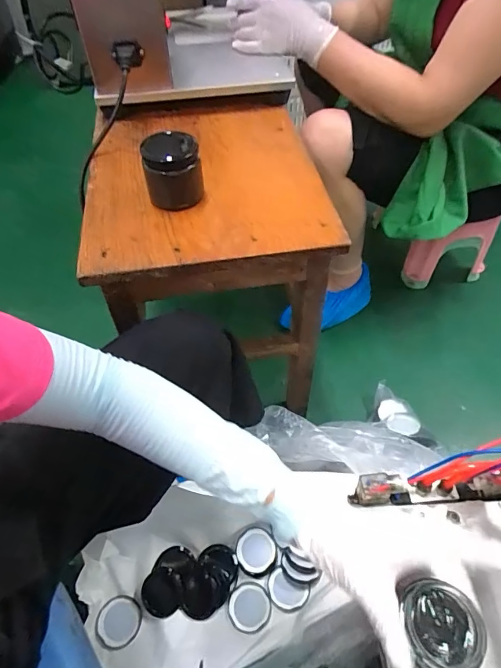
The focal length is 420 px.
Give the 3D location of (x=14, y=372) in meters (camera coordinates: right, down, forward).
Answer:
(-0.150, 0.025, 0.267)

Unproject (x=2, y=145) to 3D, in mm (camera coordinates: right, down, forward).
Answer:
(-1126, -854, 1905)

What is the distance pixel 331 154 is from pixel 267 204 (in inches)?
10.75

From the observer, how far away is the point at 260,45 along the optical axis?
0.691 m

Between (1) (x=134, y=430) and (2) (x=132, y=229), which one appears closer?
(1) (x=134, y=430)

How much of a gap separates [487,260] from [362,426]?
0.743 meters

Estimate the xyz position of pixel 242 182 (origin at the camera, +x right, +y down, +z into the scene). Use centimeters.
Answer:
(-1.0, -19.5, 54.1)

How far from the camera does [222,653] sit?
602 mm

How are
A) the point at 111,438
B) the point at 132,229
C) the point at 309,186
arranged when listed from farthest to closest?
1. the point at 309,186
2. the point at 132,229
3. the point at 111,438

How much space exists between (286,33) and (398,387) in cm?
70.7

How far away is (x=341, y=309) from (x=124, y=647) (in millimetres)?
741

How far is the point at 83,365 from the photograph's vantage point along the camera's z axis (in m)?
0.339

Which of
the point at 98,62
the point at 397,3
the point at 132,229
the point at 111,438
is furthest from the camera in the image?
the point at 397,3

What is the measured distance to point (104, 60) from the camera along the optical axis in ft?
2.101

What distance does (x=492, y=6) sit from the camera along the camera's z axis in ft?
1.795

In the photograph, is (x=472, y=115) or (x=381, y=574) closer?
(x=381, y=574)

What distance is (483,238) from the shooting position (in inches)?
37.52

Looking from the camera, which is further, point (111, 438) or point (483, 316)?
point (483, 316)

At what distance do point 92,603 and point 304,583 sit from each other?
31.9 cm

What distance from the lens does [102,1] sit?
0.570 metres

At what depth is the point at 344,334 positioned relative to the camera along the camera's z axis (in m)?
0.980

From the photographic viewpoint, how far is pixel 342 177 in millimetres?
733

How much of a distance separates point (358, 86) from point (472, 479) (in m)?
0.602
